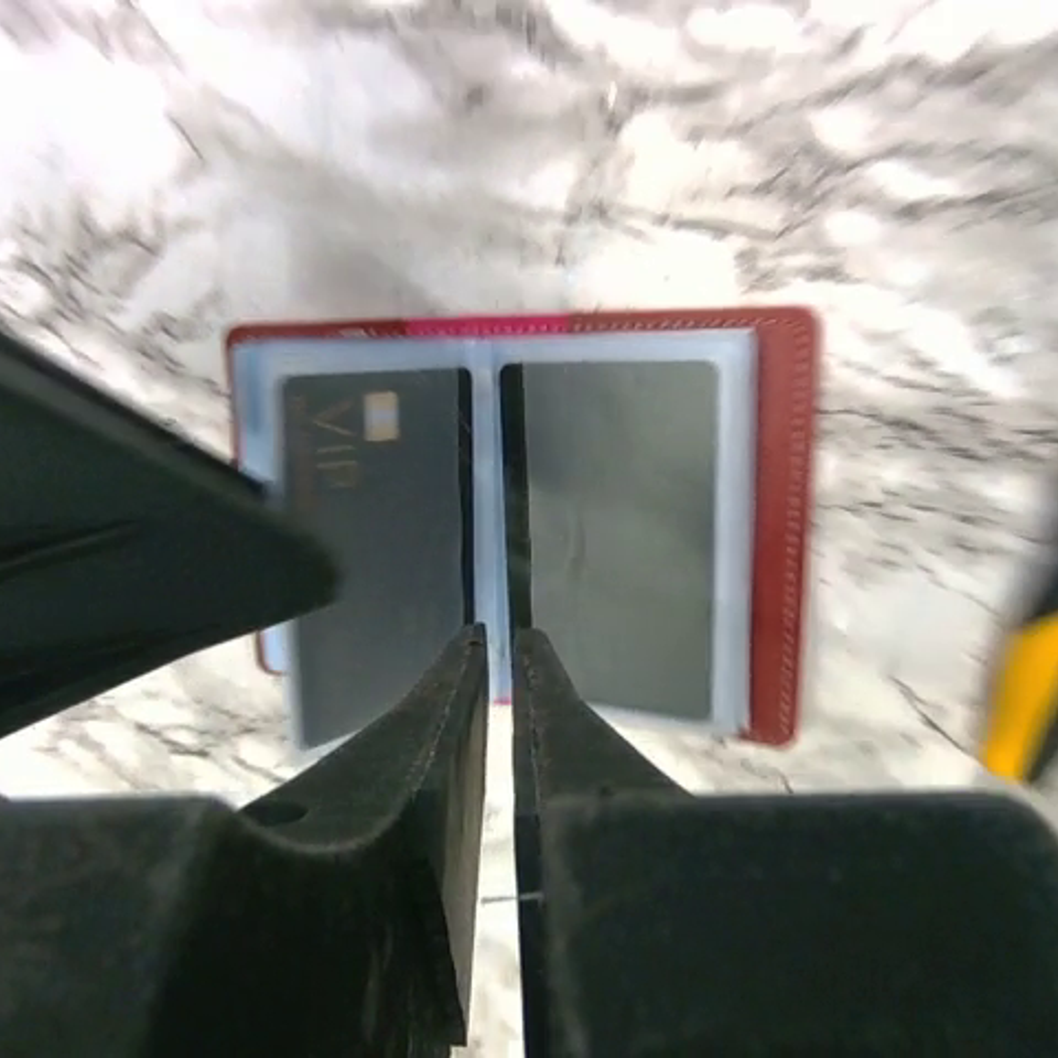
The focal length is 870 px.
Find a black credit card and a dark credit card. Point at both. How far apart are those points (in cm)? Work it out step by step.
Black credit card: at (375, 441), depth ~ 21.9 cm
Dark credit card: at (609, 441), depth ~ 21.3 cm
Gap across the image ~ 5.9 cm
Depth gap = 21.9 - 21.3 = 0.6 cm
Total distance = sqrt(gap across the image**2 + depth gap**2) = sqrt(5.9**2 + 0.6**2) = 5.9 cm
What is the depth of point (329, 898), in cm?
4.5
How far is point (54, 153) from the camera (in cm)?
25.3
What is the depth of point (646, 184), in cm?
19.7
